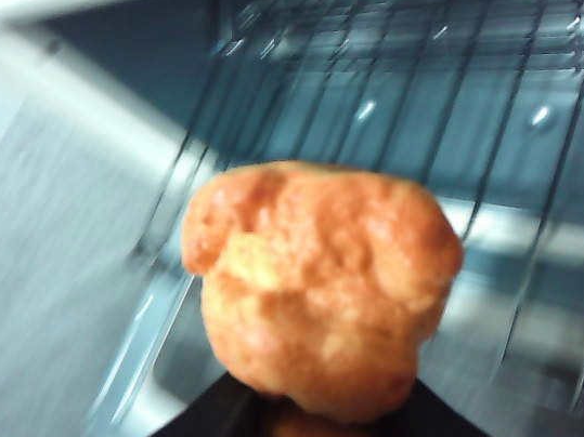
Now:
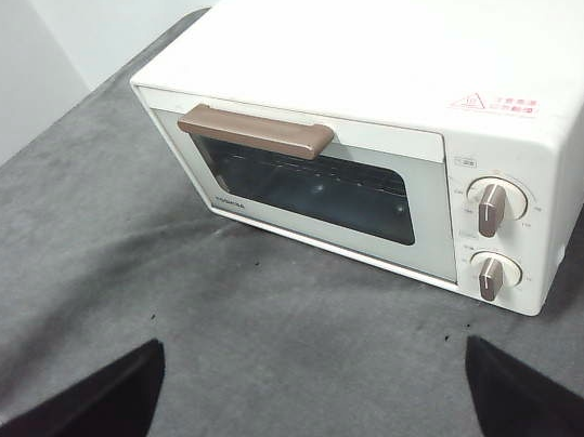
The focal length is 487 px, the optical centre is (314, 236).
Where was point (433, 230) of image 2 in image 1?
out of view
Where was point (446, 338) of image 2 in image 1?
out of view
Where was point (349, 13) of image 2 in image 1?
out of view
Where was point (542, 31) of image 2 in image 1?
out of view
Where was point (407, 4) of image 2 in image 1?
out of view
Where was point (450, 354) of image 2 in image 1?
out of view
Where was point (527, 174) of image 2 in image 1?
out of view
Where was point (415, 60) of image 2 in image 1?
out of view
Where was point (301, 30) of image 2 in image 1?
out of view
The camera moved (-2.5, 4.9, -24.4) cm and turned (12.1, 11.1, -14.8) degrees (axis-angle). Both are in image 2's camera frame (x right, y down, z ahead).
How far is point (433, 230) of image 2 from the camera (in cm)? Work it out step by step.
In image 1: out of view, so can't triangulate
Depth: about 37.0 cm
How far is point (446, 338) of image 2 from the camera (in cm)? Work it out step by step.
In image 1: out of view, so can't triangulate
Depth: about 41.9 cm
